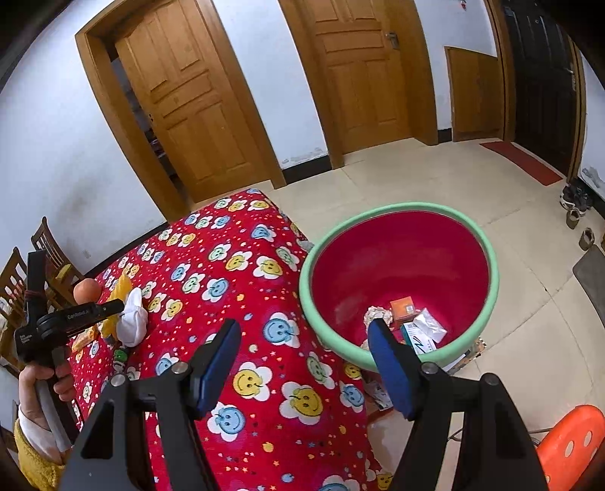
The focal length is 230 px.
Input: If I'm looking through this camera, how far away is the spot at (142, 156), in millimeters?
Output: From the viewpoint of this photo, the spot at (142, 156) is 1248 mm away.
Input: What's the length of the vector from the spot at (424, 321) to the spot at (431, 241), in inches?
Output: The spot at (424, 321) and the spot at (431, 241) sit about 6.3 in from each other.
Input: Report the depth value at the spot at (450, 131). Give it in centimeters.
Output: The z-distance from the camera to the spot at (450, 131) is 145.8 cm.
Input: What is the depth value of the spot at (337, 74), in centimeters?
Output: Relative to the camera, the spot at (337, 74) sits at a depth of 125.6 cm.
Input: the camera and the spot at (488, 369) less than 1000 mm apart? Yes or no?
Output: yes
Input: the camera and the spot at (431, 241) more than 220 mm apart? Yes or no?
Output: yes
